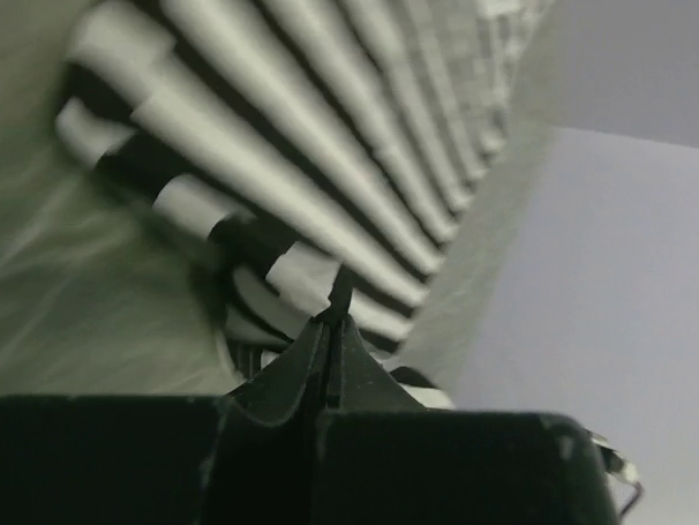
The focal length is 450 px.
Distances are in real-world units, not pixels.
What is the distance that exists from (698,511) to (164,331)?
791 millimetres

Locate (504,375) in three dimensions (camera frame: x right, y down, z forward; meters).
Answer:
(0.271, 0.197, 0.780)

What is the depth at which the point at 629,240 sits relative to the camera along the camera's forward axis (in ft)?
2.467

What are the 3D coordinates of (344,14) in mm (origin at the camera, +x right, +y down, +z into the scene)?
(-3, -145, 264)

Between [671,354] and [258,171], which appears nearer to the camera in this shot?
[258,171]

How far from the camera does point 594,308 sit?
748 mm

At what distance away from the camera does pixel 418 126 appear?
394 mm

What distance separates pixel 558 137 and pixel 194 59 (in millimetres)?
815

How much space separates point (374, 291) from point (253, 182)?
200mm

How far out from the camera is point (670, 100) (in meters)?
0.661

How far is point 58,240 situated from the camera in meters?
0.162

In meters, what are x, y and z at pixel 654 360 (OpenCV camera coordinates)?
(0.480, 0.154, 0.697)

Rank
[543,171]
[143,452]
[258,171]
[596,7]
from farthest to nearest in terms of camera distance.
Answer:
[543,171]
[596,7]
[258,171]
[143,452]

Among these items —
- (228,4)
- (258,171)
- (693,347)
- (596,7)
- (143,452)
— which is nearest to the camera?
(143,452)

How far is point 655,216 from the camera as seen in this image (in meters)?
0.744

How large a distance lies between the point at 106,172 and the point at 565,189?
812 mm

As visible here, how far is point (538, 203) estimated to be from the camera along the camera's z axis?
82.7 centimetres

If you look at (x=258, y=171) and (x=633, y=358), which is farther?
(x=633, y=358)

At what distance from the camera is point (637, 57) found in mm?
603

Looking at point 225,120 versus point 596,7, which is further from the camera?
point 596,7

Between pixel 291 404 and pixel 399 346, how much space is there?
45.3 centimetres

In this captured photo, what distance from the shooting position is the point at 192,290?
0.734ft

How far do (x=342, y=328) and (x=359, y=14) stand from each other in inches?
8.98
